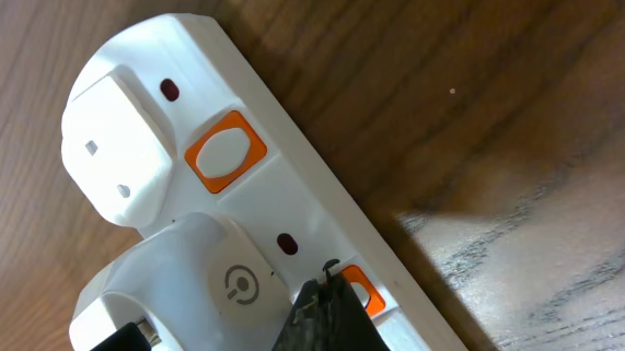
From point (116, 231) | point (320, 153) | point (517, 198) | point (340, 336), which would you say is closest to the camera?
point (340, 336)

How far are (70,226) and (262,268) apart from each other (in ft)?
0.528

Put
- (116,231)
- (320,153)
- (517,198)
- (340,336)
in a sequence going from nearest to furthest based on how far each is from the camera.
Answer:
(340,336) → (517,198) → (320,153) → (116,231)

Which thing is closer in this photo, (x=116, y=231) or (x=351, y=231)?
(x=351, y=231)

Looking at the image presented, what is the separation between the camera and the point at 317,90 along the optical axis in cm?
10.7

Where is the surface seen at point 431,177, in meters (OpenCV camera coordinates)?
(0.034, 0.001, 0.101)

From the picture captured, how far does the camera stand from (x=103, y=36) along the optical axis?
5.38 inches

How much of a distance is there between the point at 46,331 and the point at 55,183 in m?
0.146

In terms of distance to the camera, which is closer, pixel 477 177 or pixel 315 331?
pixel 315 331

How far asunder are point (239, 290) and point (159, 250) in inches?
0.80

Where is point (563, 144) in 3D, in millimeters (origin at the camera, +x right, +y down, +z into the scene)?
(60, -7, 85)

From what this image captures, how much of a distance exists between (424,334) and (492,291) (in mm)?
24

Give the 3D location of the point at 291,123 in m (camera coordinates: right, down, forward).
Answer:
(-0.006, -0.016, 0.111)

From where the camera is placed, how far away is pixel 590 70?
0.078 metres

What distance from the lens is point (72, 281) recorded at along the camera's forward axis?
215 mm

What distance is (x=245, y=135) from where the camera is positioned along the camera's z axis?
99 mm

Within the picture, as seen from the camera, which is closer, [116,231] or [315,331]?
[315,331]

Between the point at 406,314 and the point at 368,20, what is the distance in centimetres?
8.1

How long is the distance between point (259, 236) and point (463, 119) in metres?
0.064

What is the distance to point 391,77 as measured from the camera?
0.097 meters

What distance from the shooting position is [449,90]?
0.300 ft

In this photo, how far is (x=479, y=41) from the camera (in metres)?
0.085

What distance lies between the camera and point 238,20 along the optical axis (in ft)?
0.363
